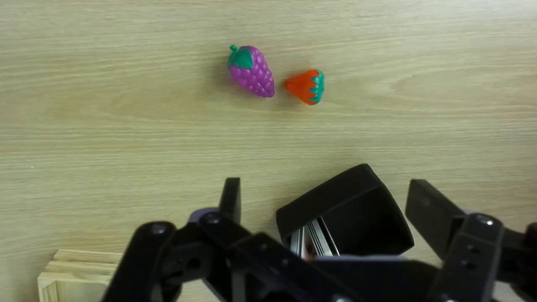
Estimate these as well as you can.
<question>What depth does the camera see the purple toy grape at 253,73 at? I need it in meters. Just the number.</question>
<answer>0.368</answer>
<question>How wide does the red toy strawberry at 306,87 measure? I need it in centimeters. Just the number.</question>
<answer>5.3</answer>
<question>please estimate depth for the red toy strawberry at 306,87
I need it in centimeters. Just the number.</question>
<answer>38.6</answer>
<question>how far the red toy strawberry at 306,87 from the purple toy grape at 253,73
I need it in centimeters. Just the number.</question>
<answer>7.0</answer>
